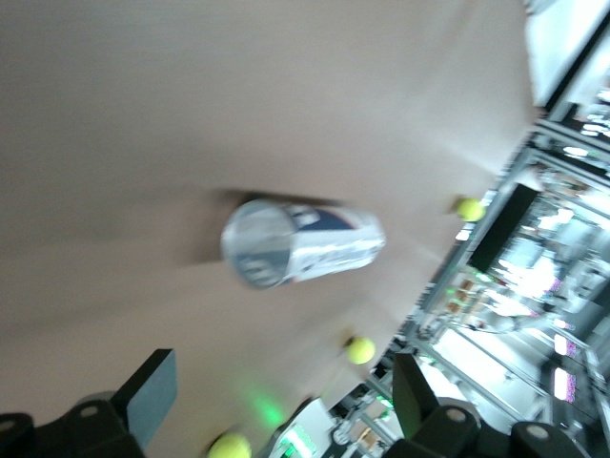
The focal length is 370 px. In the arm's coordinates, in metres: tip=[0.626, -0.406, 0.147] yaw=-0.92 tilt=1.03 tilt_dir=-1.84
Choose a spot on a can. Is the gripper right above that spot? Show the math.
Can: at (300, 242)
Going straight down, the gripper lands at: (120, 210)
Offset right in the picture: about 0.098 m
Offset up in the picture: about -0.066 m
Picture right, in the arm's axes = (cos(yaw), sin(yaw)) = (cos(-0.92), sin(-0.92)) = (0.606, -0.796)
Picture up, in the arm's axes = (-sin(yaw), cos(yaw)) = (0.796, 0.606)
Move = offset right * picture right + offset up * picture up = 0.098 * (0.606, -0.796) + (-0.066) * (0.796, 0.606) = (0.007, -0.118) m
Goal = tip + move = (0.626, -0.406) + (0.007, -0.118) = (0.633, -0.524) m
Length of the move = sqrt(0.007^2 + (-0.118)^2) = 0.118 m
Lined up (within 0.02 m)? 0.118 >= 0.02, so no
